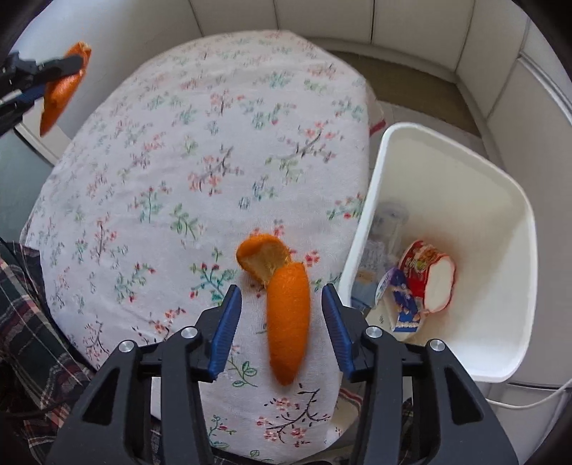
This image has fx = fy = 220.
From this vantage point, how far off is the surface at 218,341?
[A] 13.7 cm
[B] 7.6 cm

[B] 7.6 cm

Determine whether the surface at 159,201 is positioned farther from the camera than the surface at 397,285.
[A] No
[B] Yes

[A] No

Can you measure the surface at 218,341 to the surface at 226,146?
[A] 27.2 cm
[B] 18.4 cm

[B] 18.4 cm

